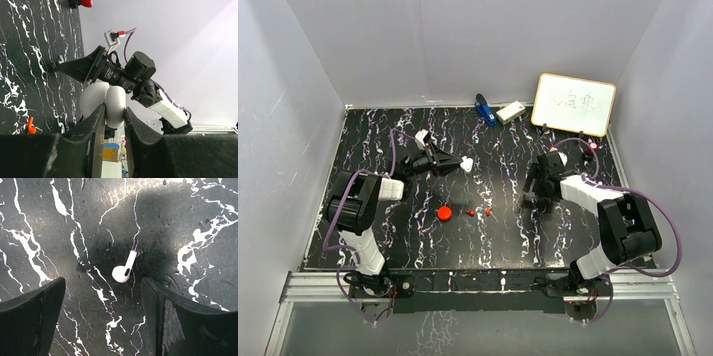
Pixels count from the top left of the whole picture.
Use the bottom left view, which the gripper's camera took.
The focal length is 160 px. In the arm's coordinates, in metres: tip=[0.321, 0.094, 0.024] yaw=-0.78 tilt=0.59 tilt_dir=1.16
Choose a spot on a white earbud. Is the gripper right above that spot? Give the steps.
White earbud: at (124, 270)
Going straight down, the gripper lands at: (105, 275)
Error right in the picture ~ 0.020 m
Error up in the picture ~ 0.011 m
Picture right, in the arm's axes = (cos(yaw), sin(yaw)) = (cos(-0.78), sin(-0.78)) = (0.711, -0.703)
Picture up, in the arm's axes = (-sin(yaw), cos(yaw)) = (0.703, 0.711)
Move = error right * picture right + error up * picture up = 0.020 * (0.711, -0.703) + 0.011 * (0.703, 0.711) = (0.022, -0.006) m
Target = tip + move = (0.321, 0.094) + (0.022, -0.006) = (0.343, 0.088) m
Distance to move = sqrt(0.022**2 + (-0.006)**2) = 0.023 m
Lined up (within 0.02 m)? 0.023 >= 0.02, so no
